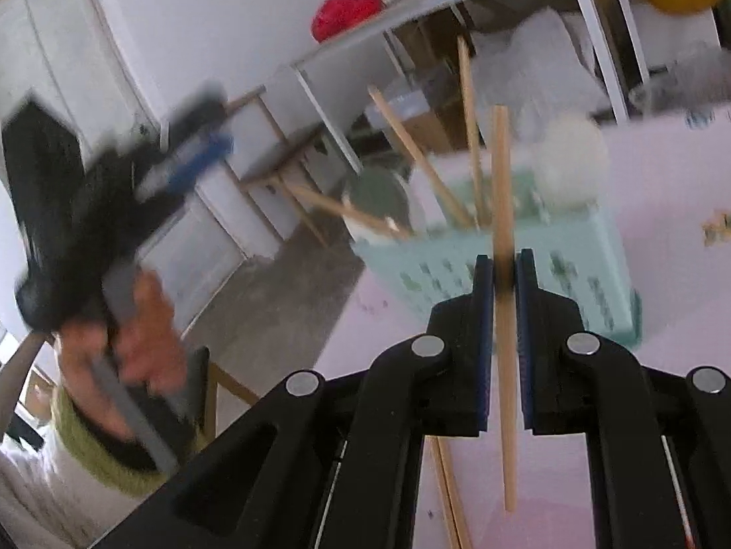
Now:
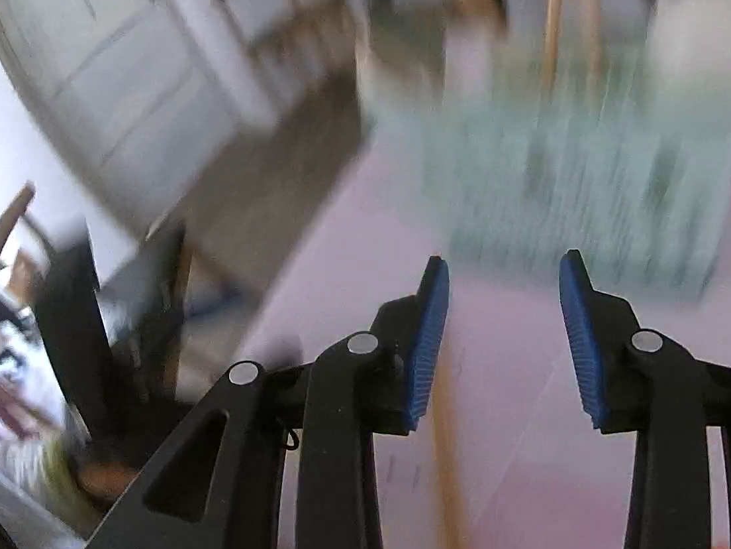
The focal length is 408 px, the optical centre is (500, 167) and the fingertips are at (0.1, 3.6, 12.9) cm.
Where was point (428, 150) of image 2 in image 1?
[404, 266]
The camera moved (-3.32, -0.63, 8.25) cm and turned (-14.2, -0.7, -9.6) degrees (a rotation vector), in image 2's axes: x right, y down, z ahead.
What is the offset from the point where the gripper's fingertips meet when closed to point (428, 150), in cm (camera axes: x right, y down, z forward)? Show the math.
Same point in image 1: (404, 266)
Lens distortion: too large to triangulate
Estimated depth ≈ 21.2 cm
Right of the camera = (x - centre x) × depth / focal length = (428 - 500) × 21.2 / 408 = -3.7 cm
Down from the camera = (y - centre y) × depth / focal length = (150 - 167) × 21.2 / 408 = -0.9 cm
From the fingertips = (right, down, depth) - fingertips = (-3.7, -0.9, 21.2) - (0.1, 3.6, 12.9) = (-3.8, -4.5, 8.3) cm
Between the fingers? no
